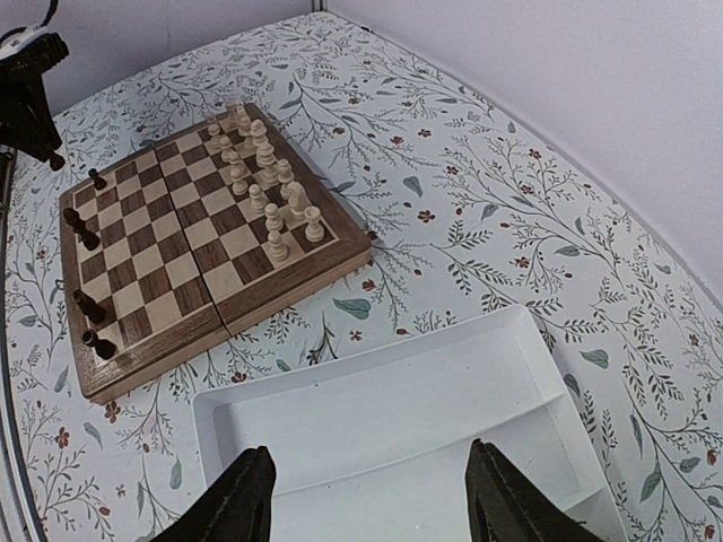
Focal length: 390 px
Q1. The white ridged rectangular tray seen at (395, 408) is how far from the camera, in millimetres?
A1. 277 millimetres.

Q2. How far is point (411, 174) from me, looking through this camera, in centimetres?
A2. 41.8 centimetres.

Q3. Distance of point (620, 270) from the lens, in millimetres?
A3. 349 millimetres.

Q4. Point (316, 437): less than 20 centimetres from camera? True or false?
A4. False.

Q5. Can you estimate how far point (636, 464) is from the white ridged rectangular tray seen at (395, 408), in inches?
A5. 8.6 inches.

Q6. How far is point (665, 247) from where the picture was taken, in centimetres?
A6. 37.0 centimetres.

